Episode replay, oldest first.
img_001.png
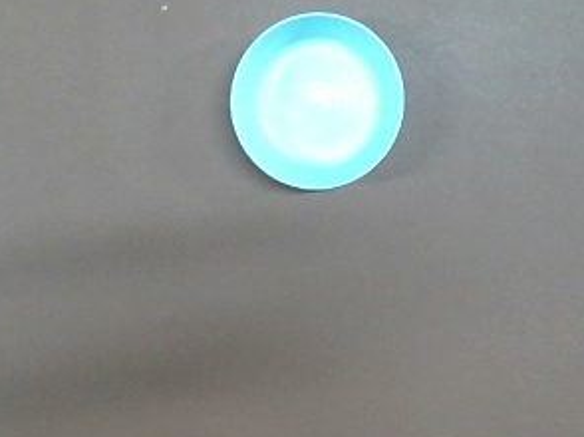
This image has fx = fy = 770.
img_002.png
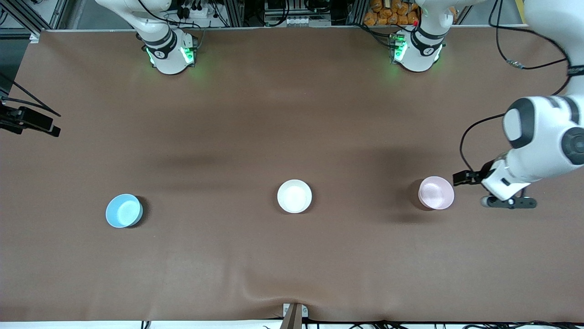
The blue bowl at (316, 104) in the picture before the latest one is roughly 126 mm across.
